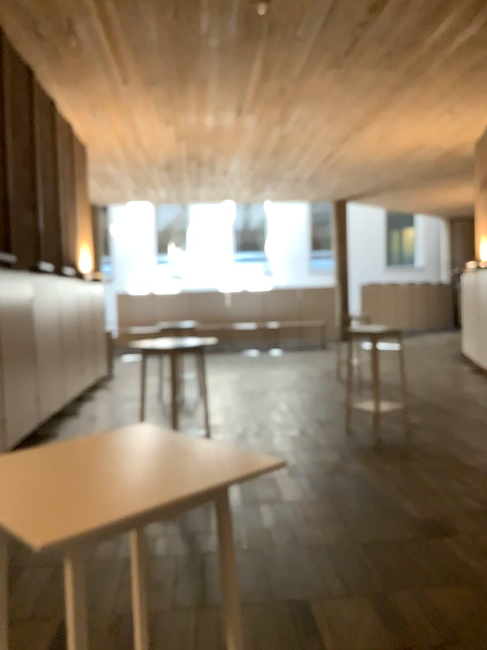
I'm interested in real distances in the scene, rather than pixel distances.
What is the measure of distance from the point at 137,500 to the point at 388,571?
2474 mm

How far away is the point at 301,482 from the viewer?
4.44 metres

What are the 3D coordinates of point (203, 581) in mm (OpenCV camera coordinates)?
(-216, 1438, 2996)

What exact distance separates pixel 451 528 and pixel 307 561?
1.06 m

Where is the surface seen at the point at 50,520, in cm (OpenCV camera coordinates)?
(-34, 36, 98)

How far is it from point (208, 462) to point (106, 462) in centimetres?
24

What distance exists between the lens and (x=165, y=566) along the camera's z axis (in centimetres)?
315

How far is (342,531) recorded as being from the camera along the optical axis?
11.7 ft

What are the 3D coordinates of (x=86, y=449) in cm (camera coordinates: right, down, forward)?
(-39, 33, 138)

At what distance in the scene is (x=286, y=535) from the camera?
353cm

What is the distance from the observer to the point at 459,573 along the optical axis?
9.86 ft

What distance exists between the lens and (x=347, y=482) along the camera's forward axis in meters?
4.43

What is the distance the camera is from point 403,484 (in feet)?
14.3

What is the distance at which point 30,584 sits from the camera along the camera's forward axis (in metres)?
3.04

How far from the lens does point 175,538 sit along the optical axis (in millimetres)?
3504
